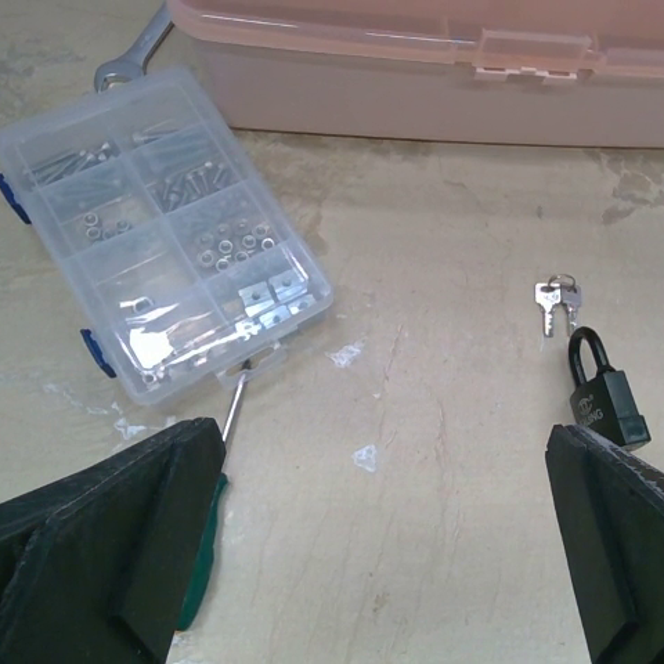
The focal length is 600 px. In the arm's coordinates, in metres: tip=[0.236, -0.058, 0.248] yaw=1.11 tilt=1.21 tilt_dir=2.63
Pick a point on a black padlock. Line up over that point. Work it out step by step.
Black padlock: pixel (602, 404)
Going straight down, the gripper lands at: (340, 512)
Offset right in the picture ≈ 0.159 m
Offset up in the picture ≈ 0.064 m
Picture right, in the arm's axes = (cos(yaw), sin(yaw)) = (cos(1.11), sin(1.11)) = (0.445, 0.896)
Picture up, in the arm's axes = (-sin(yaw), cos(yaw)) = (-0.896, 0.445)
Move = offset right * picture right + offset up * picture up = 0.159 * (0.445, 0.896) + 0.064 * (-0.896, 0.445) = (0.013, 0.171) m
Goal = tip + move = (0.236, -0.058) + (0.013, 0.171) = (0.249, 0.113) m
Length of the move = sqrt(0.013^2 + 0.171^2) = 0.171 m
Lined up before moving (within 0.02 m)? 0.171 >= 0.02, so no
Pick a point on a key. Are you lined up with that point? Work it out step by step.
Key: pixel (545, 289)
Going straight down, the gripper lands at: (340, 512)
Offset right in the picture ≈ 0.144 m
Offset up in the picture ≈ 0.162 m
Picture right, in the arm's axes = (cos(yaw), sin(yaw)) = (cos(1.11), sin(1.11)) = (0.445, 0.896)
Picture up, in the arm's axes = (-sin(yaw), cos(yaw)) = (-0.896, 0.445)
Move = offset right * picture right + offset up * picture up = 0.144 * (0.445, 0.896) + 0.162 * (-0.896, 0.445) = (-0.081, 0.201) m
Goal = tip + move = (0.236, -0.058) + (-0.081, 0.201) = (0.155, 0.143) m
Length of the move = sqrt((-0.081)^2 + 0.201^2) = 0.217 m
Lined up (within 0.02 m)? 0.217 >= 0.02, so no
